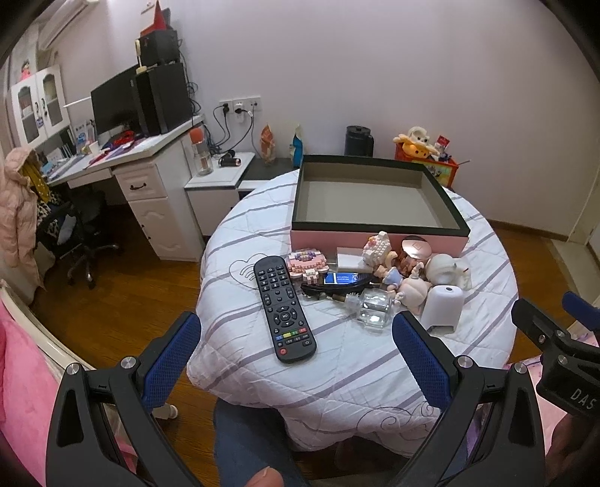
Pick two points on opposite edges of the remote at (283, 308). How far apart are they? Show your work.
Real span ~ 4.3 cm
Edges: (265, 314), (299, 303)
Span in the image = sqrt((299 - 265)**2 + (314 - 303)**2) = 36 px
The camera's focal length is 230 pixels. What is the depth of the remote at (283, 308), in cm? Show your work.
Distance from the camera = focal length * real span / span in the image = 230 * 4.3 / 36 = 27.5 cm
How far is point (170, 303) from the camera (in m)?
1.101
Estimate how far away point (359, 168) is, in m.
0.476
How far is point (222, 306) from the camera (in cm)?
28.3
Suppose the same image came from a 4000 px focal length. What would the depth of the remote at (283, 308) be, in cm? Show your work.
Distance from the camera = focal length * real span / span in the image = 4000 * 4.3 / 36 = 477.8 cm
